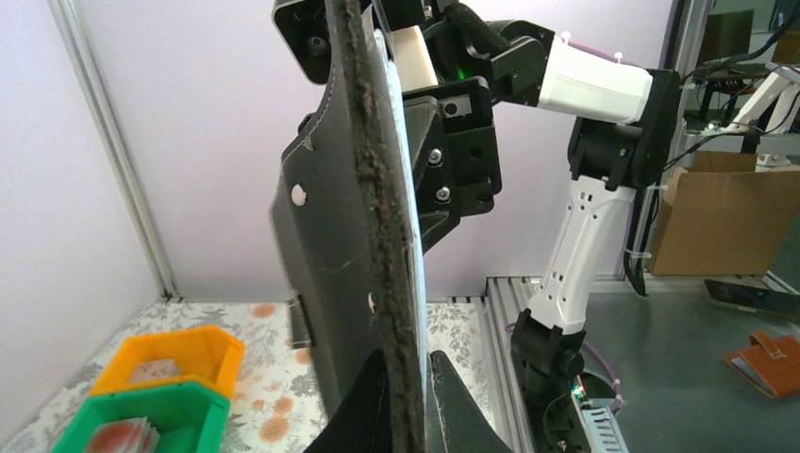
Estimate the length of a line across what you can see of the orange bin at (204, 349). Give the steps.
Physical size ≈ 18.8 cm
Opposite edges: (112, 360), (240, 362)
Size in the image = sqrt((240 - 112)^2 + (362 - 360)^2) = 128 px
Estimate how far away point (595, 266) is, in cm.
49.7
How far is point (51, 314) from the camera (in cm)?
65.8
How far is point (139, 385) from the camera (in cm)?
57.1
